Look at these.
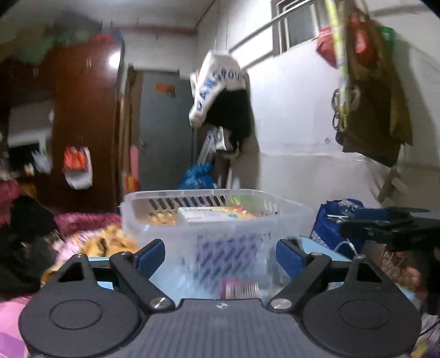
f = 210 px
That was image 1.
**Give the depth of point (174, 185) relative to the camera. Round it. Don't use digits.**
nine feet

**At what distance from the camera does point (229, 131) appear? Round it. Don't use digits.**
five feet

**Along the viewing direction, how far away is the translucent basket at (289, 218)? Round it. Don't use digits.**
one foot

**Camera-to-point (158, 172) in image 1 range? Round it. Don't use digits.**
nine feet

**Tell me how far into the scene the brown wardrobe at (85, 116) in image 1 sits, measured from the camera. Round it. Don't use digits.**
six feet

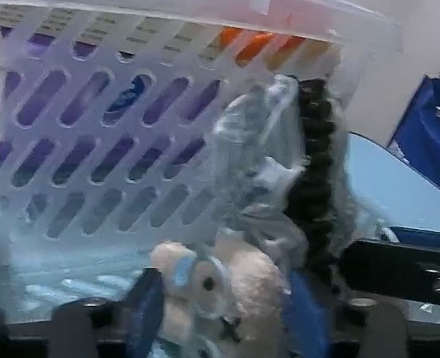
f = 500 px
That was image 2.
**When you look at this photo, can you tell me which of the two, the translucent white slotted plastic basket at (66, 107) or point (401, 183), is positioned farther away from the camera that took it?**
point (401, 183)

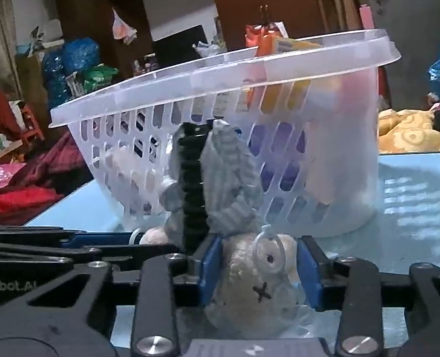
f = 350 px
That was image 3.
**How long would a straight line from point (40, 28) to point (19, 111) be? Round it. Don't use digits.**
three feet

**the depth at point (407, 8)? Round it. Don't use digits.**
seven feet

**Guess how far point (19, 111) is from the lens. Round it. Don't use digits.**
eleven feet

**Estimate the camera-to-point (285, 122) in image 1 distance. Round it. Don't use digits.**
four feet

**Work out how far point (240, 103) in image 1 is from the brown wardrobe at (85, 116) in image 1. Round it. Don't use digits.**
six feet

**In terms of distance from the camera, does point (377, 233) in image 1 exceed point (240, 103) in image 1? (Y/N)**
N

